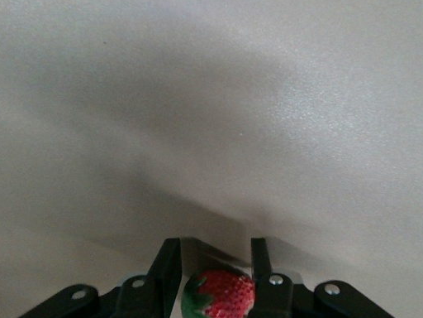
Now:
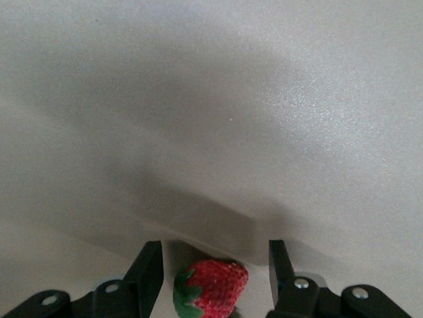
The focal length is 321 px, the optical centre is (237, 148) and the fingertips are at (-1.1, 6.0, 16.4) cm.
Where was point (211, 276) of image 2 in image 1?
[222, 286]
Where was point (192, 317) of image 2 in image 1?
out of view
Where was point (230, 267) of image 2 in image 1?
[240, 280]
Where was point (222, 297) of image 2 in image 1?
[232, 308]
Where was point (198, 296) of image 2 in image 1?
[209, 305]
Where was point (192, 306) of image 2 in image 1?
[202, 314]
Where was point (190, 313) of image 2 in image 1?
out of view
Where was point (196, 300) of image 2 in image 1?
[206, 308]
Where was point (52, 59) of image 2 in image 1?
[50, 65]
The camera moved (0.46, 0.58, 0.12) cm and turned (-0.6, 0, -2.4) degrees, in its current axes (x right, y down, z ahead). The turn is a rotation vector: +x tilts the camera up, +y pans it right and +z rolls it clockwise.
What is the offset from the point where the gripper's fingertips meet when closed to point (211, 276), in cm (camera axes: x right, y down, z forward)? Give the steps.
Same point in image 1: (222, 286)
Lens distortion: small
Without the rotation = (222, 286) rotated by (0.6, 0, 2.4) degrees = (216, 281)
Shift in x = 216 − 211 = 5 px, too small to triangulate
Estimated depth ≈ 15.3 cm
Right of the camera = (x − centre x) × depth ÷ focal length = (211 − 237) × 15.3 ÷ 321 = -1.2 cm
Down from the camera = (y − centre y) × depth ÷ focal length = (276 − 148) × 15.3 ÷ 321 = 6.1 cm
From the fingertips = (right, down, depth) − fingertips = (-1.2, 6.1, 15.3) − (-1.1, 6.0, 16.4) = (-0.1, 0.1, -1.1) cm
Is that point where the fingertips would close? yes
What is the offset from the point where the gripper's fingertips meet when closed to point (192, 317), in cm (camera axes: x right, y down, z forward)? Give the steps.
Same point in image 1: out of view, so can't triangulate
Estimated depth ≈ 15.1 cm
Right of the camera = (x − centre x) × depth ÷ focal length = (192 − 237) × 15.1 ÷ 321 = -2.1 cm
Down from the camera = (y − centre y) × depth ÷ focal length = (317 − 148) × 15.1 ÷ 321 = 7.9 cm
From the fingertips = (right, down, depth) − fingertips = (-2.1, 7.9, 15.1) − (-1.1, 6.0, 16.4) = (-1.0, 1.9, -1.3) cm
Is that point where the fingertips would close? no
